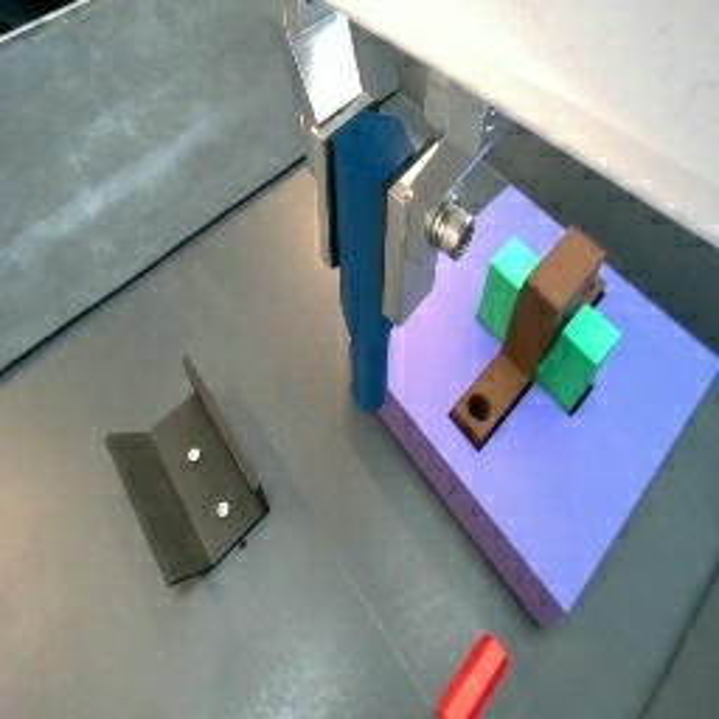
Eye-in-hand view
**which one is more distant the spot at [683, 240] or the spot at [417, 689]
A) the spot at [417, 689] B) the spot at [683, 240]**
B

**For this photo, is the spot at [212, 172] or the spot at [484, 467] closer to the camera?
A) the spot at [484, 467] B) the spot at [212, 172]**
A

**Compute the depth of the spot at [377, 523] in camera coordinates.
A) 14.8 inches B) 21.2 inches**
A

**At what distance from the camera does the spot at [57, 588] appear?
A) 8.2 inches B) 4.7 inches C) 2.7 inches D) 14.1 inches**
D

**What depth would a depth sensor at the camera report for the spot at [515, 484]?
A) 8.5 inches B) 3.6 inches C) 13.1 inches D) 5.6 inches**
C

**Quick check: how far is the spot at [377, 523] from the spot at [417, 689]?
A) 3.9 inches B) 2.5 inches**
A

**Please determine how far apart the spot at [683, 240] and the spot at [515, 484] are.
A) 18.1 inches B) 10.8 inches C) 30.4 inches D) 50.8 inches**
B

